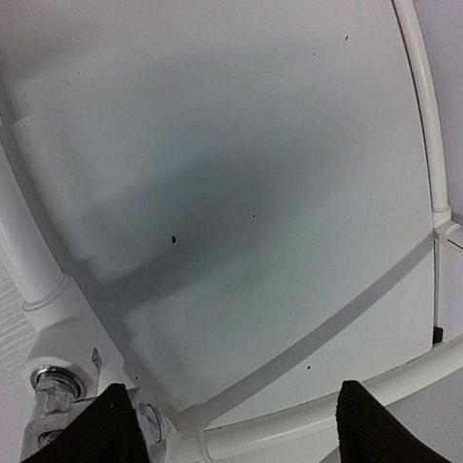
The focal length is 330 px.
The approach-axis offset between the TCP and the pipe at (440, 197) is 0.275 metres.
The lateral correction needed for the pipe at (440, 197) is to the right.
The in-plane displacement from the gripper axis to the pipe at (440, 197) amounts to 0.251 metres to the right and 0.032 metres down.
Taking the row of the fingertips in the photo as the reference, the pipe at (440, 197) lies above it.
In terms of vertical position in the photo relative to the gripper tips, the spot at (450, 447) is further down.
